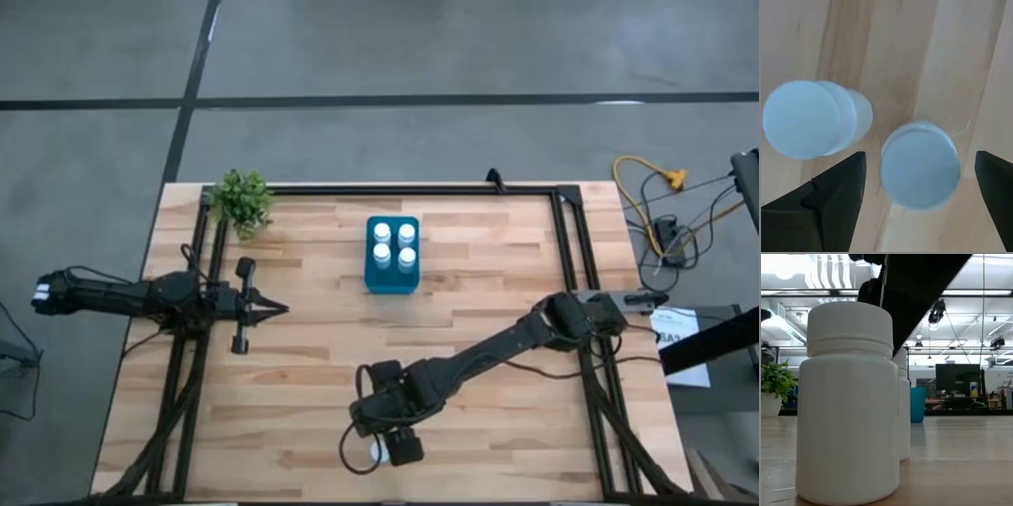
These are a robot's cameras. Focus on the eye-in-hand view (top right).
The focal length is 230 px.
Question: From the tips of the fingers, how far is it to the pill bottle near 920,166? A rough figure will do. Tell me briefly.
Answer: 1 cm away.

